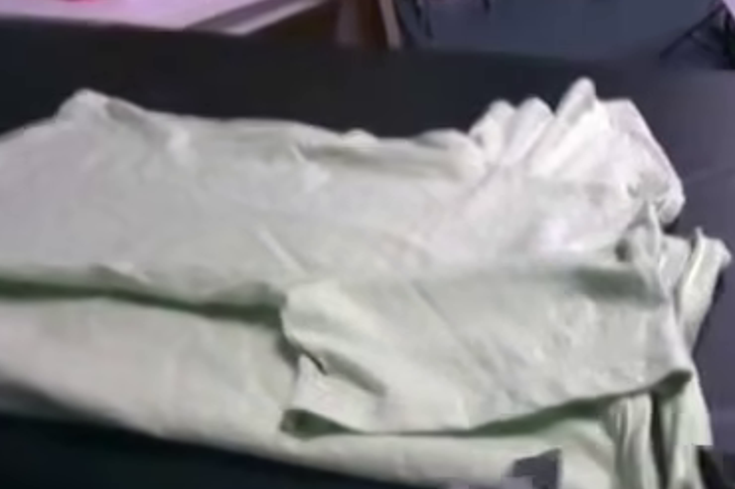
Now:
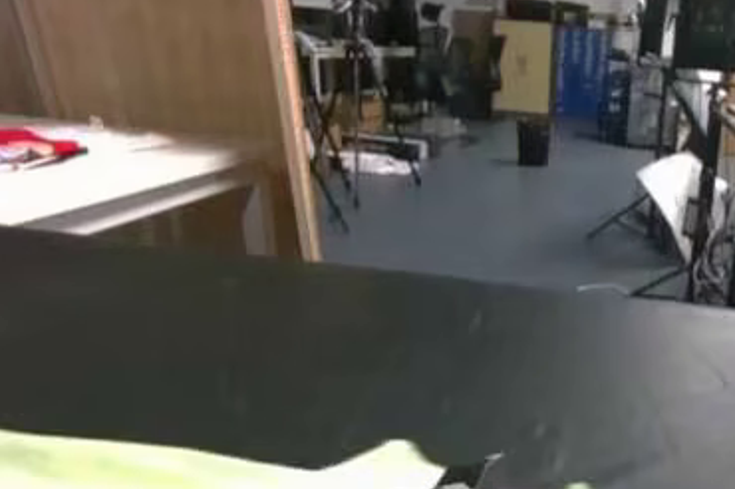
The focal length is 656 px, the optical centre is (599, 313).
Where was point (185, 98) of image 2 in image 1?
out of view
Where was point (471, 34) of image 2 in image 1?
out of view
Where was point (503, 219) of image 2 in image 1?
[574, 40]
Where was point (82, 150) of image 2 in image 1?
out of view
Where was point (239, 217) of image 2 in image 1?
[333, 30]
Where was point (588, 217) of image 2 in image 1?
[661, 35]
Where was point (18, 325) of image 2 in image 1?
[211, 95]
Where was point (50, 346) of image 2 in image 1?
[238, 108]
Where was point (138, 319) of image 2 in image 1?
[293, 90]
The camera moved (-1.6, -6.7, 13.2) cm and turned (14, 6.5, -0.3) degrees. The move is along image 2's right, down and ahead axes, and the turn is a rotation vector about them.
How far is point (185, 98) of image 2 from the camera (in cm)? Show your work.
In image 1: out of view, so can't triangulate
Estimated depth ≈ 137.1 cm
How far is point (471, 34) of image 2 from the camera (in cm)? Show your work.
In image 1: out of view, so can't triangulate
Estimated depth ≈ 716.0 cm
